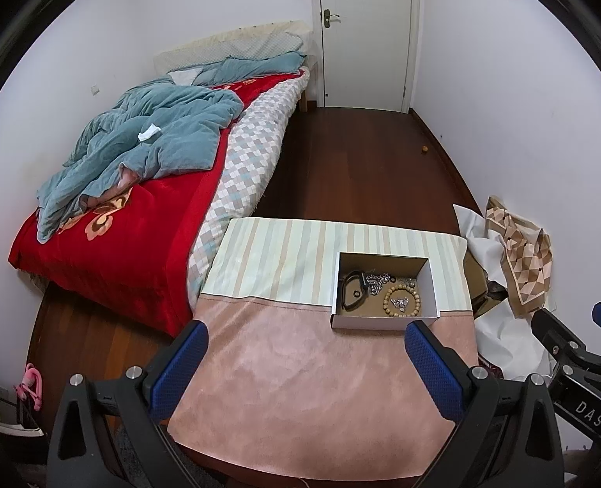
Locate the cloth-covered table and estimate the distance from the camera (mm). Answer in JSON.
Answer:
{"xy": [303, 377], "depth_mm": 360}

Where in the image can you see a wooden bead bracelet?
[402,299]

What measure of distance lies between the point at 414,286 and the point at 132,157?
91.1 centimetres

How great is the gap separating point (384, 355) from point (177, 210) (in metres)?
0.566

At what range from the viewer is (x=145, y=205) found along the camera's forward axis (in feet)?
1.886

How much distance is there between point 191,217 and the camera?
53.1 centimetres

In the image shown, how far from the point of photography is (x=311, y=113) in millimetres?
2048

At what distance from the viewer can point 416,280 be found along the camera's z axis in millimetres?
451

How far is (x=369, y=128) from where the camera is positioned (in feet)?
5.923

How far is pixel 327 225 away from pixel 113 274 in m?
0.577

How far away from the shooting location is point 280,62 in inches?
57.31

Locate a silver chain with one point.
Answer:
(377,282)

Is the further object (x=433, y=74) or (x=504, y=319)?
(x=433, y=74)

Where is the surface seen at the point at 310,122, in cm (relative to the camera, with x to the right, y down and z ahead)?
(8.0, -107.7, 191.6)

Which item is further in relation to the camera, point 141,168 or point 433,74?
point 433,74

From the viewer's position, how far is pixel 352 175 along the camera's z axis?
1.398m

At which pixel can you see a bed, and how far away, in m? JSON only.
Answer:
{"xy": [120, 221], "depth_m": 0.549}

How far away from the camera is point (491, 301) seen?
64.9 centimetres

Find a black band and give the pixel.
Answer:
(352,293)

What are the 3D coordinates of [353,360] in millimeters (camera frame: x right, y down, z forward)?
(92, 202, 371)

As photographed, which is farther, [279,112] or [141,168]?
[279,112]

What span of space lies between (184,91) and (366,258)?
1069mm

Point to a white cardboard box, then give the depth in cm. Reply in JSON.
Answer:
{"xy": [383, 321], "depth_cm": 35.9}
